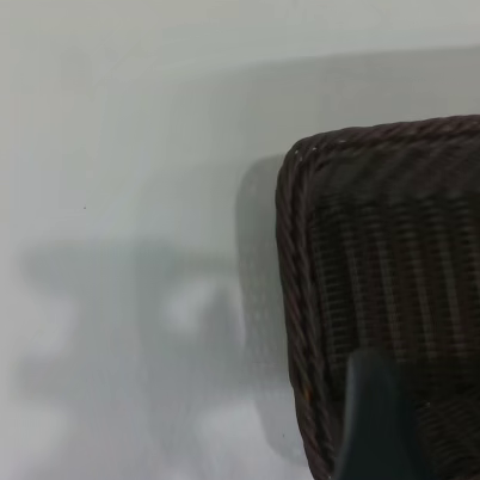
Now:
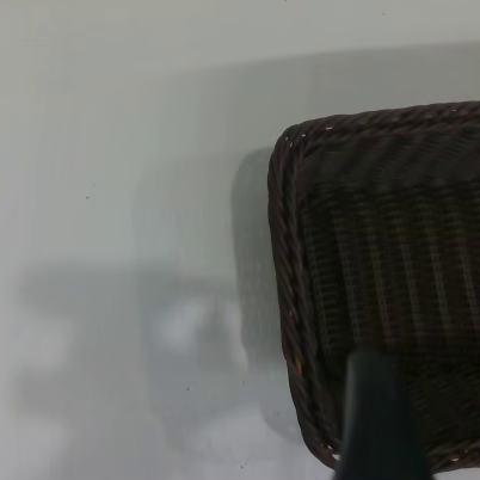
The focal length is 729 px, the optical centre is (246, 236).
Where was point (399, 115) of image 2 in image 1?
[416, 128]
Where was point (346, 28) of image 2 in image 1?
[359, 30]
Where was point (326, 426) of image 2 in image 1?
[335, 458]
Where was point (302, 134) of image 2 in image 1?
[313, 147]
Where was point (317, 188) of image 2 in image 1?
[326, 199]
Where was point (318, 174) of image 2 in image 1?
[328, 187]
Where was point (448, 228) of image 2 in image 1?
[462, 242]
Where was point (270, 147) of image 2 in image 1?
[277, 158]
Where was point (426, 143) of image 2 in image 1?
[443, 157]
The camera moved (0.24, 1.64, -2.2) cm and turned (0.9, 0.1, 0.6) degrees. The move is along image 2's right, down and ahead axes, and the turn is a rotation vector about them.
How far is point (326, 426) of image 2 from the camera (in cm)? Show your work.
Same point in image 1: (335, 458)
Lens distortion: small
Corrected for the turn = (335, 458) rotated by (-0.9, -0.1, -0.6) degrees = (337, 470)
Parallax in y = 470 − 426 = 44 px
Pixels from centre = 470 − 236 = 234 px
Depth = (focal length × move down − pixels from centre × move ahead) ÷ parallax = (729 × 1.64 − 234 × (-2.2)) ÷ 44 = (1195.56 − (-514.8)) ÷ 44 = 1710.36 ÷ 44 = 38.9 cm
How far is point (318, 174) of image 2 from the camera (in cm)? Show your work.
Same point in image 1: (328, 187)
Lens distortion: small
Corrected for the turn = (328, 187) rotated by (-0.9, -0.1, -0.6) degrees = (326, 198)
Parallax in y = 198 − 174 = 24 px
Pixels from centre = 198 − 236 = -38 px
Depth = (focal length × move down − pixels from centre × move ahead) ÷ parallax = (729 × 1.64 − (-38) × (-2.2)) ÷ 24 = (1195.56 − 83.6) ÷ 24 = 1111.96 ÷ 24 = 46.3 cm
